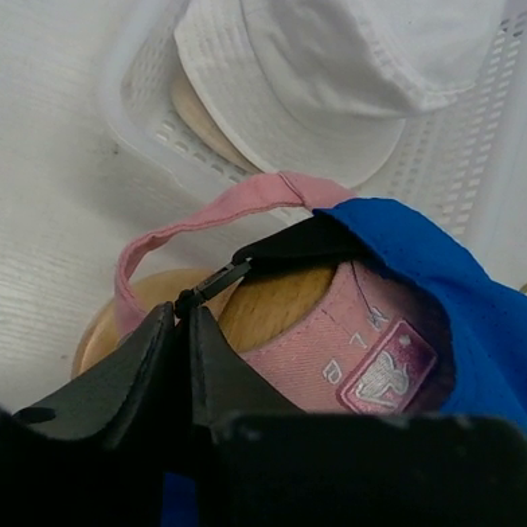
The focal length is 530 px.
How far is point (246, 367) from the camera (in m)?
0.098
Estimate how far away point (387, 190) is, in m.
0.445
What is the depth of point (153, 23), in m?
0.291
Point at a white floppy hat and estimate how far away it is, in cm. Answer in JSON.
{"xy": [323, 35], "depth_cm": 30.0}
